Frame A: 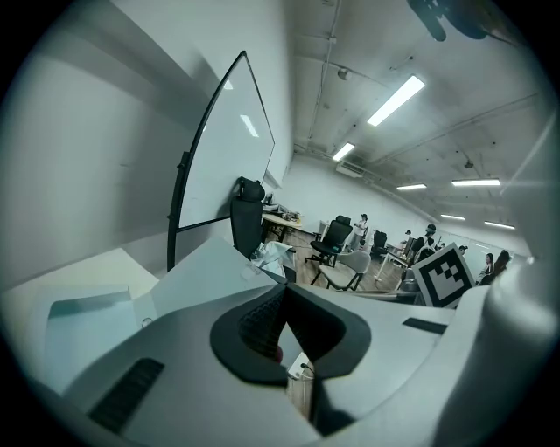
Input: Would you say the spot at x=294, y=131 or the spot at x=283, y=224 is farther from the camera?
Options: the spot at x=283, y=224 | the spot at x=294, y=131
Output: the spot at x=294, y=131
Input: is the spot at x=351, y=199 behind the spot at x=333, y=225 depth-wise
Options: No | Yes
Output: Yes
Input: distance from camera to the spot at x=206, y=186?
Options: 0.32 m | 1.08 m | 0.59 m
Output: 0.59 m
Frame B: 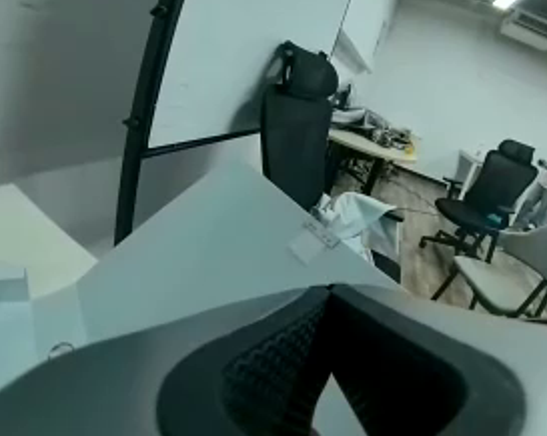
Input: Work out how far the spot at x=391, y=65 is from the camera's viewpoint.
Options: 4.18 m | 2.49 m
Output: 4.18 m
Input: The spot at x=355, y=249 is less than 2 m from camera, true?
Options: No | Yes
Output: Yes
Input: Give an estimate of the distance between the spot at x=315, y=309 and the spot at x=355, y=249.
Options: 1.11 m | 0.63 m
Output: 1.11 m
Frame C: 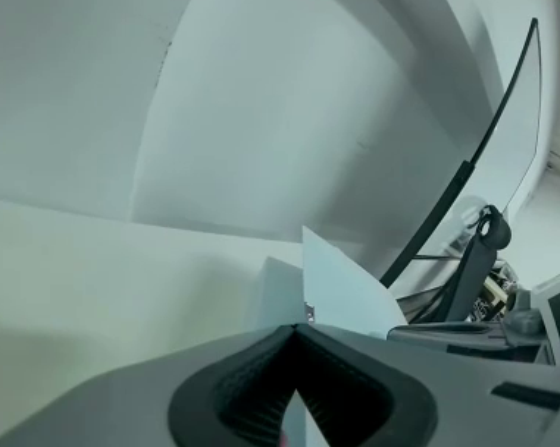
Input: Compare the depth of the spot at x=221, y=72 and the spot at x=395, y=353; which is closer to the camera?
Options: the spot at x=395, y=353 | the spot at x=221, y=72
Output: the spot at x=395, y=353
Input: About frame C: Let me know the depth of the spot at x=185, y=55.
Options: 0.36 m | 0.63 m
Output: 0.36 m
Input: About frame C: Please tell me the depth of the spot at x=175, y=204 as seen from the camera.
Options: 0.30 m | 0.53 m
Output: 0.53 m
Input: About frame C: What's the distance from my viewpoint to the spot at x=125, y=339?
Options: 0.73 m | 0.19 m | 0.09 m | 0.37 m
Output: 0.19 m
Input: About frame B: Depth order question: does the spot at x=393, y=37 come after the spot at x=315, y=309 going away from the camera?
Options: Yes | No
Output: Yes
